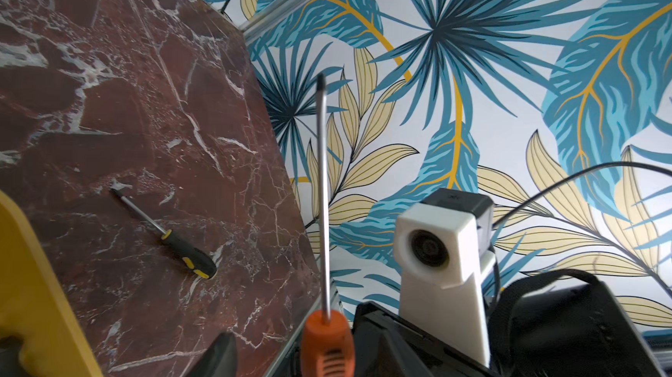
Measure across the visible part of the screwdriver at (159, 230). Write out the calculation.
Physical span ≈ 15.4 cm
Edges: (110, 190), (214, 274)
Apparent span = √((214 − 110)² + (274 − 190)²) = 134 px
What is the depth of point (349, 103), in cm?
70.7
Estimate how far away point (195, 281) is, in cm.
34.9
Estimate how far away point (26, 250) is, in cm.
16.7
